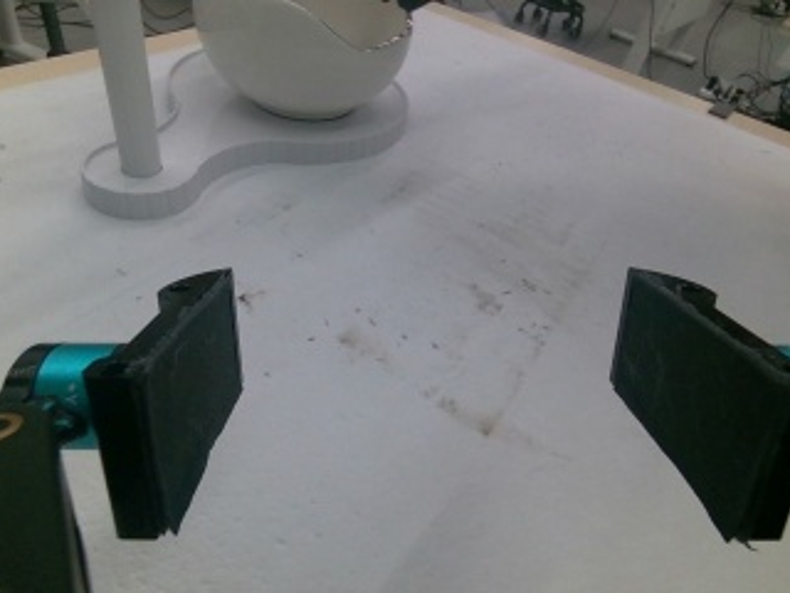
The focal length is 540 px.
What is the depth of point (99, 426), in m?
0.069
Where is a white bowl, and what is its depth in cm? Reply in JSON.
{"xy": [309, 55], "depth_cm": 29.6}
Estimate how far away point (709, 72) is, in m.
2.773
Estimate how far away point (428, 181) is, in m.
0.346
